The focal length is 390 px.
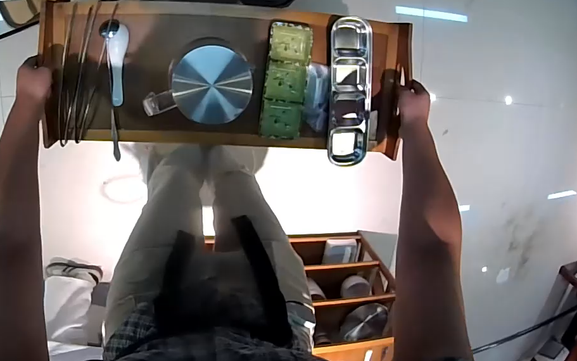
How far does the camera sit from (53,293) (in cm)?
123.0

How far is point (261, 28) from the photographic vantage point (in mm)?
622

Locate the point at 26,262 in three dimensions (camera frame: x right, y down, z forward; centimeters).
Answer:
(-25.0, 8.8, 31.1)

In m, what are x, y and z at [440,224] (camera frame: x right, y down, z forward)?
(0.187, 0.055, 0.446)

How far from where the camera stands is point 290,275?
62.4 cm

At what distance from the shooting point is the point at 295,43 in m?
0.645

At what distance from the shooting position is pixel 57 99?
55.9 cm

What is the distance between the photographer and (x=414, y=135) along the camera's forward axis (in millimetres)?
564

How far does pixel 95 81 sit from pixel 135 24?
12.2cm

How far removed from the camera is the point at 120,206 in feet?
4.607

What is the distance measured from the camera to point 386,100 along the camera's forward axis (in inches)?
28.77

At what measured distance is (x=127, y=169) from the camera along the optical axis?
4.334 feet

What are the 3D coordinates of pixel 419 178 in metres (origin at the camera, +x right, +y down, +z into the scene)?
(0.180, 0.000, 0.510)
